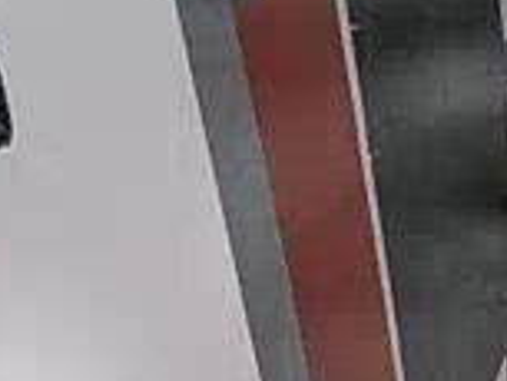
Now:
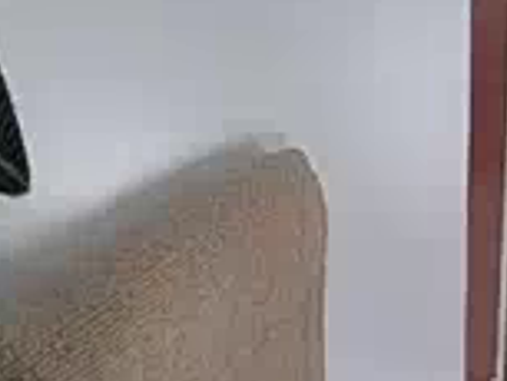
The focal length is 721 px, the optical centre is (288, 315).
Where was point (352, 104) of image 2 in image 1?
out of view
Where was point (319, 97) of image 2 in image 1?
out of view
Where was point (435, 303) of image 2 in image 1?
out of view
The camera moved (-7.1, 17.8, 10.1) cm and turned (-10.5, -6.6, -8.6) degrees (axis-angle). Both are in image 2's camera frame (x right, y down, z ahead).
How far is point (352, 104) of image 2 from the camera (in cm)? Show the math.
Match in image 1: out of view, so can't triangulate
Estimated depth ≈ 37.3 cm
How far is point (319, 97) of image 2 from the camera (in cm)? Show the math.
Match in image 1: out of view, so can't triangulate
Estimated depth ≈ 34.9 cm
